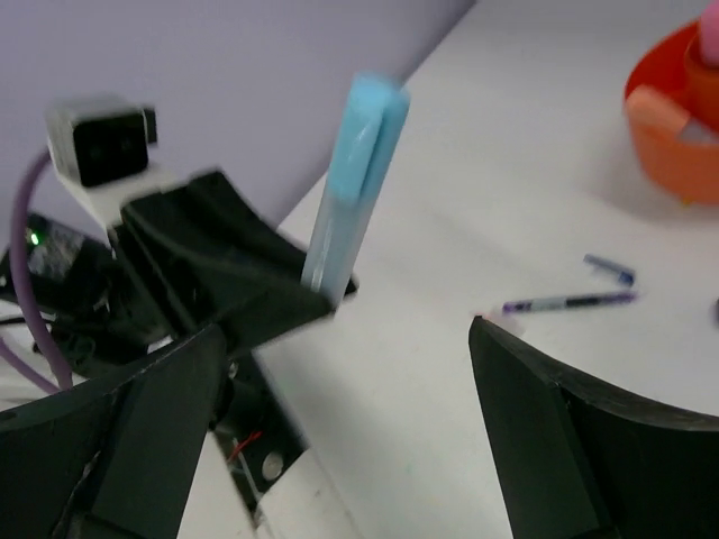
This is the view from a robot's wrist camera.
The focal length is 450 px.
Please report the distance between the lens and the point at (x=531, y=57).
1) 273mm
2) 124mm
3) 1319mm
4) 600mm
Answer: 4
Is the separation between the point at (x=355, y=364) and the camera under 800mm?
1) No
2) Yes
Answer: 2
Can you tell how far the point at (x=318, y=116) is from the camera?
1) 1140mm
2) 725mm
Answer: 2
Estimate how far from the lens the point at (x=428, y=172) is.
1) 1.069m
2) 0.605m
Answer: 2
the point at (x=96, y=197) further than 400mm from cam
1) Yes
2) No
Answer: 2
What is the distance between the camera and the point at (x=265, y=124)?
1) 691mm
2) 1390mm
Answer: 1
